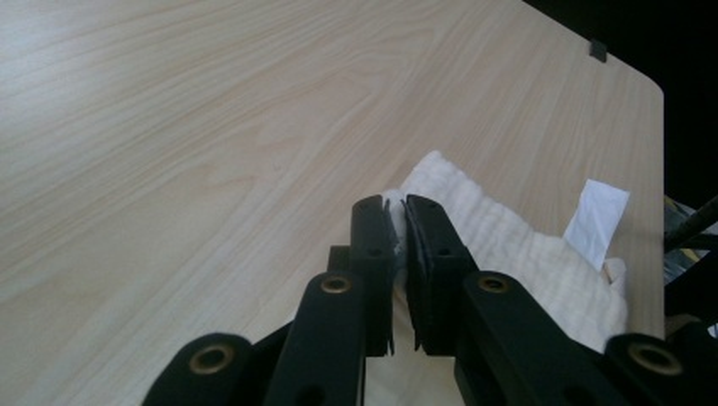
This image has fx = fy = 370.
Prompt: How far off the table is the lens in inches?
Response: 6.2 in

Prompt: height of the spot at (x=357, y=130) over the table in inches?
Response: 0.0 in

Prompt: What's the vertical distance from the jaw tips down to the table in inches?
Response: 2.7 in

